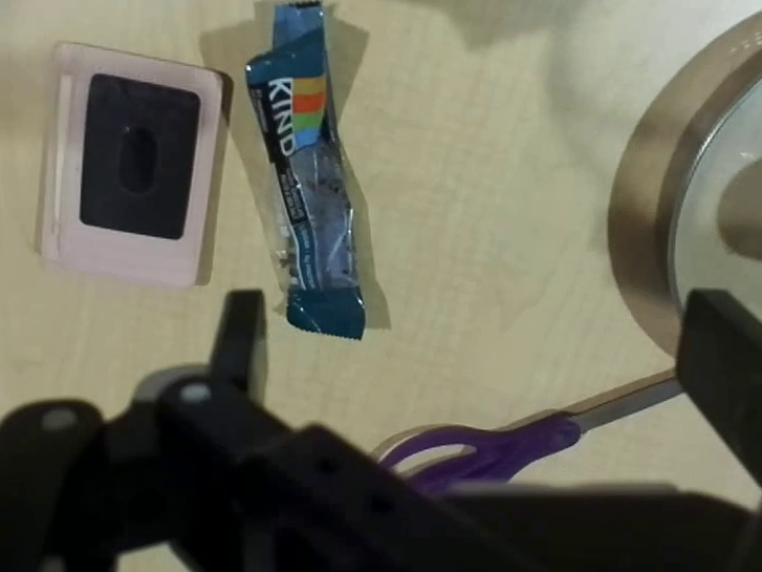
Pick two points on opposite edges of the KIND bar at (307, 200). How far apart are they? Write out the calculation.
True size: about 16.2 cm
Edge pixels: (279, 6), (327, 334)
Size in pixels = sqrt((327 - 279)^2 + (334 - 6)^2) = 331 px
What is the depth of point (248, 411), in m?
0.110
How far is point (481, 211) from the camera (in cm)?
38.6
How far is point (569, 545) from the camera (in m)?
0.087
